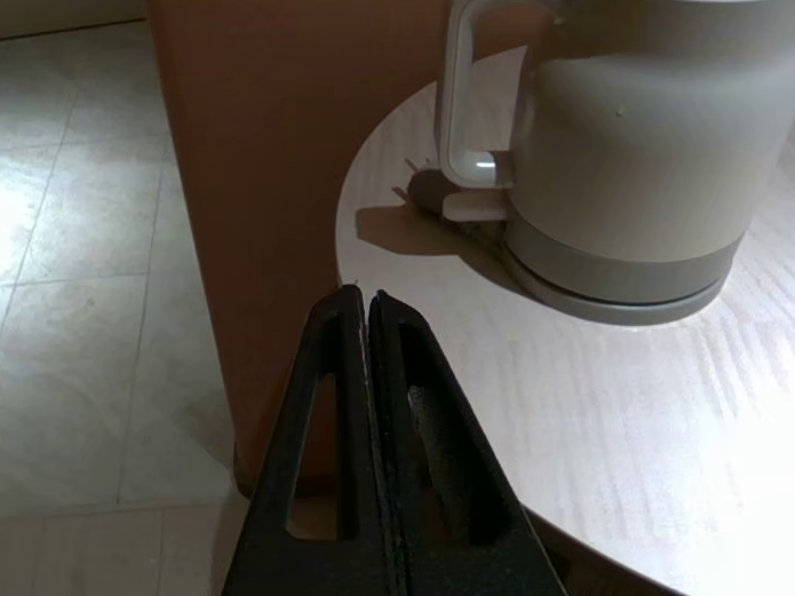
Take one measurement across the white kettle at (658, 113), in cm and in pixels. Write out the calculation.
True size ≈ 17.2 cm
Edges: (444, 67), (785, 141)
Apparent size = √((785 - 444)² + (141 - 67)²) = 349 px
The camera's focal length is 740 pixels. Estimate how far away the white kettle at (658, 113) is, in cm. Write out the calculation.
Depth = focal length × true size / apparent size = 740 × 17.2 / 349 = 36.5 cm
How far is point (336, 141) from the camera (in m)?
0.785
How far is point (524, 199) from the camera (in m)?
0.422
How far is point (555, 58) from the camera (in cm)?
36.7
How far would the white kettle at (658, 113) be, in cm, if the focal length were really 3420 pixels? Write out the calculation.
Depth = focal length × true size / apparent size = 3420 × 17.2 / 349 = 168.6 cm
